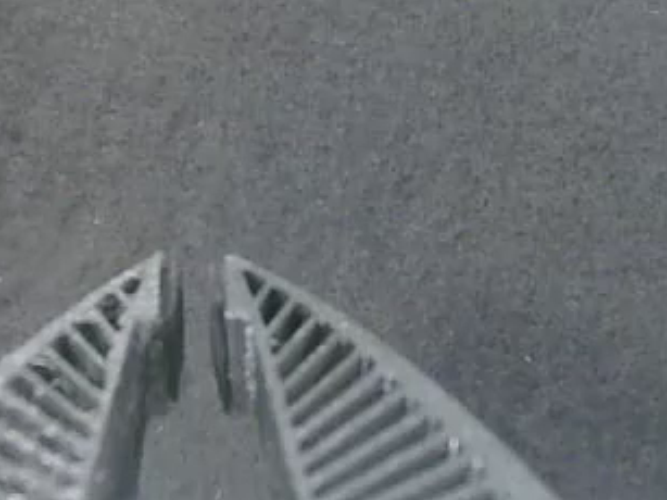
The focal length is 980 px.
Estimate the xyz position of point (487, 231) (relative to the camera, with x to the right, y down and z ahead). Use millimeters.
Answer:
(32, -4, 210)

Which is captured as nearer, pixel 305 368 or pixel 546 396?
pixel 305 368

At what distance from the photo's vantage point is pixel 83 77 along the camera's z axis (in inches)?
8.76

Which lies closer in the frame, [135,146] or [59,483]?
[59,483]

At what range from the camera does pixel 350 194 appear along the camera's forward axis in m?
0.212

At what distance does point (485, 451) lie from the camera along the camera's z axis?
99mm

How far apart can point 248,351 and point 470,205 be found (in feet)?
0.330

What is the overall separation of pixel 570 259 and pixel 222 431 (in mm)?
79

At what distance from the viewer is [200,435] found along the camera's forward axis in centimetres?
19.0

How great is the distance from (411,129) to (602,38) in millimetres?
52

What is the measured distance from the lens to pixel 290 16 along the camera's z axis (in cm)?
23.1

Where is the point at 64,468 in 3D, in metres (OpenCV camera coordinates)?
(-0.026, 0.021, 0.095)

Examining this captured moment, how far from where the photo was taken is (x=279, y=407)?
0.108 m

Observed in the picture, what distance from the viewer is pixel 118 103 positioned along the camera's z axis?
22.0 centimetres

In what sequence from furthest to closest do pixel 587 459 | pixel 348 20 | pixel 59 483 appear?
pixel 348 20, pixel 587 459, pixel 59 483

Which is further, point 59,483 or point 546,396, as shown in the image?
point 546,396

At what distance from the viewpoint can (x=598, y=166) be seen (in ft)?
0.714

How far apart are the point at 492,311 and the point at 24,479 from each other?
4.93 inches

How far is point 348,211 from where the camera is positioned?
0.691 feet

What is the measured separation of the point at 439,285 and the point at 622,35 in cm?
7.9

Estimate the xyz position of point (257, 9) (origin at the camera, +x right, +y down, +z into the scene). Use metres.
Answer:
(-0.018, -0.058, 0.232)

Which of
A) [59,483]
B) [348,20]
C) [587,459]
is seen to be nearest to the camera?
[59,483]

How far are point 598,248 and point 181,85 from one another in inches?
3.86
